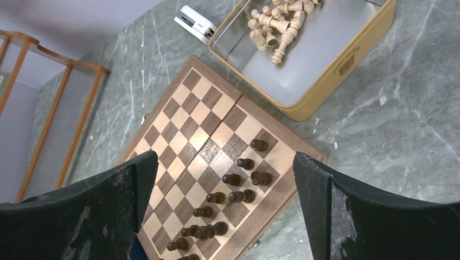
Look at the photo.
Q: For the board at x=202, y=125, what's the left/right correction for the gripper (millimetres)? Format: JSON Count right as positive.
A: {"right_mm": -45}
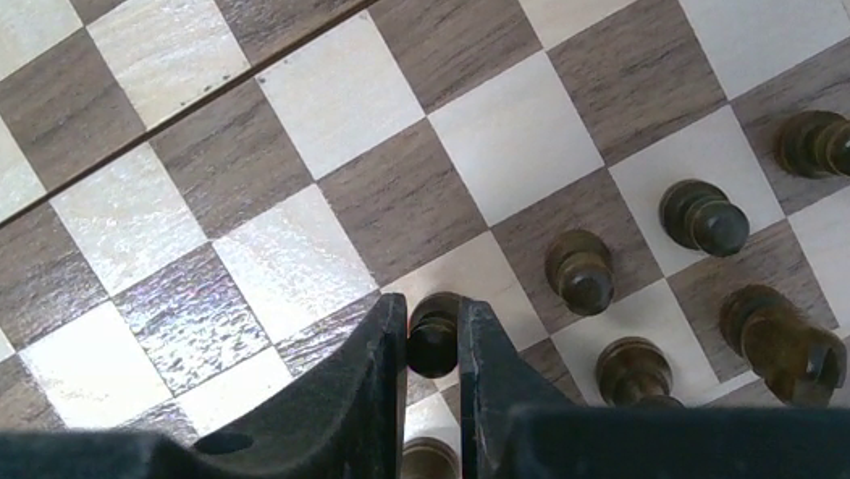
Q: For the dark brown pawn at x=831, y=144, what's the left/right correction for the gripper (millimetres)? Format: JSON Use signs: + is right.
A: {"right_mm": 77}
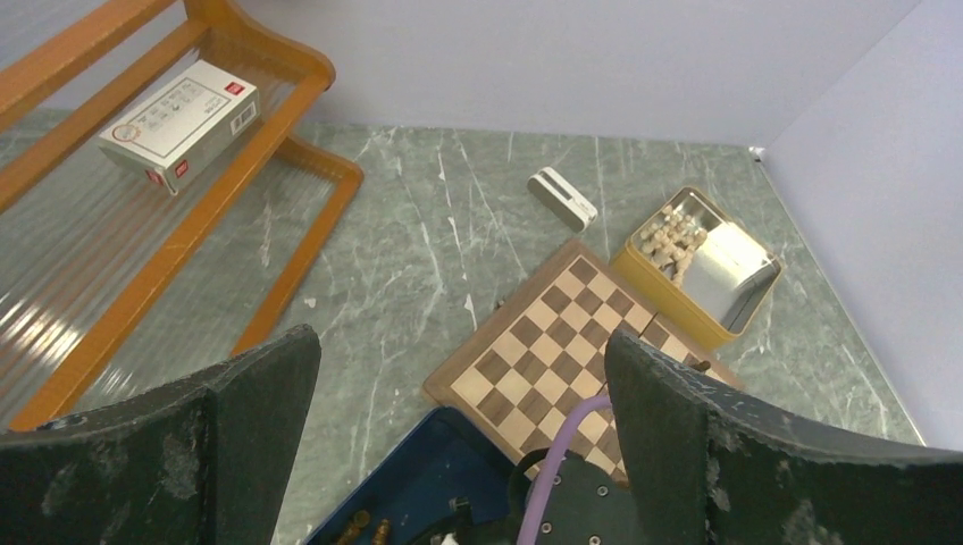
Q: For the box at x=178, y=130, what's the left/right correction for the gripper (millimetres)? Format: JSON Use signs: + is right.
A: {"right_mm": -227}
